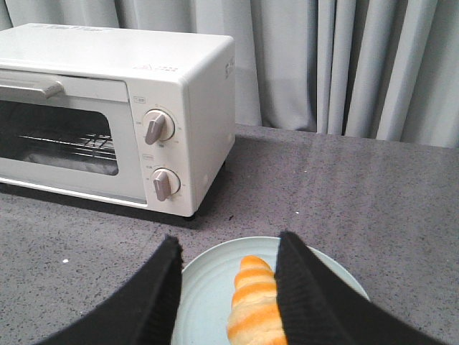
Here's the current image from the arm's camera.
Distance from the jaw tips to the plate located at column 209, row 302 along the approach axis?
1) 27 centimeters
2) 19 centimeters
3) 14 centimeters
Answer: 2) 19 centimeters
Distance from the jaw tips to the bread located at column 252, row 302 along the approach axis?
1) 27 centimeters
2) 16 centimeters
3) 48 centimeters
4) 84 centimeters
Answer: 2) 16 centimeters
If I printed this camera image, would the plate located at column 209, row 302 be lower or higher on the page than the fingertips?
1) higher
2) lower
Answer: 2) lower
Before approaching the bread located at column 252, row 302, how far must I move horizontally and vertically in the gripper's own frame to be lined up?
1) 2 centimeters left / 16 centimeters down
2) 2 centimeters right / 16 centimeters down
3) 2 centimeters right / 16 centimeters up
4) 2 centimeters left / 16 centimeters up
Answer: 2) 2 centimeters right / 16 centimeters down
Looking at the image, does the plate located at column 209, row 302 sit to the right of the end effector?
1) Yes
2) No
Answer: 2) No
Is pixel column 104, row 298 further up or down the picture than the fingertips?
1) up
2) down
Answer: 2) down
